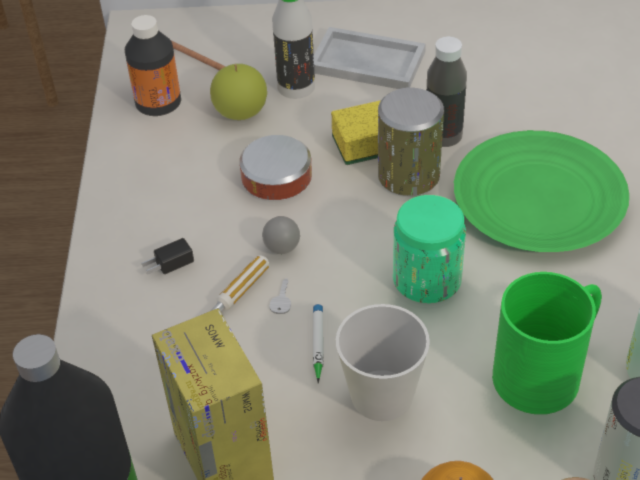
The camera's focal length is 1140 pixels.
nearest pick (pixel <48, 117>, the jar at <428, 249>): jar at <428, 249>
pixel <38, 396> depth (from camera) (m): 0.82
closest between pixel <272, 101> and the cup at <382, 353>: cup at <382, 353>
